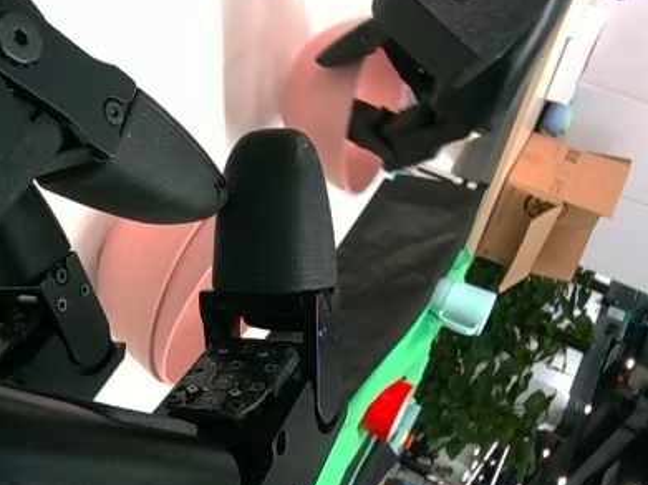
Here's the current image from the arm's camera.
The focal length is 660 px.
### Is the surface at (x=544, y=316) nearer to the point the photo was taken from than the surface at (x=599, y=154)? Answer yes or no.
No.

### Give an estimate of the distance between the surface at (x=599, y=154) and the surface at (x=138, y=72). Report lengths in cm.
~210 cm.

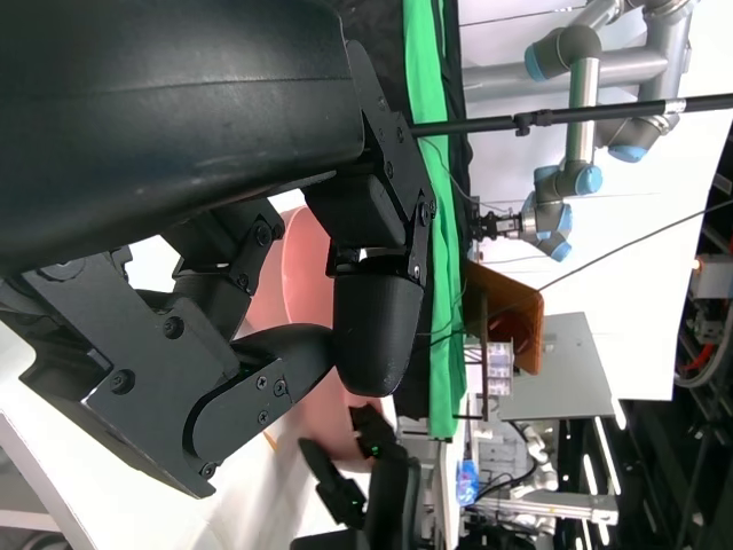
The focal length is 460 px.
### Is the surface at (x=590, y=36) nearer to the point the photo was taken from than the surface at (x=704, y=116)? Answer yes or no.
Yes.

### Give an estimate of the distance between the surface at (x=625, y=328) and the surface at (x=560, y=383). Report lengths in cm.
~101 cm.

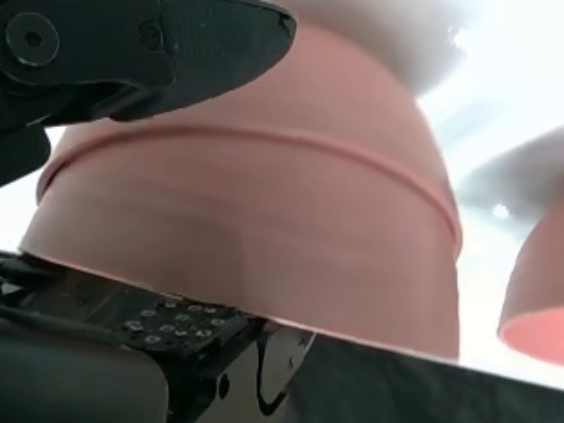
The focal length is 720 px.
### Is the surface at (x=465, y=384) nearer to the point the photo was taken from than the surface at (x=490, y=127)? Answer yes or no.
No.

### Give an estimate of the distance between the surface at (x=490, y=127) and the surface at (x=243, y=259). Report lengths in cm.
~16 cm.

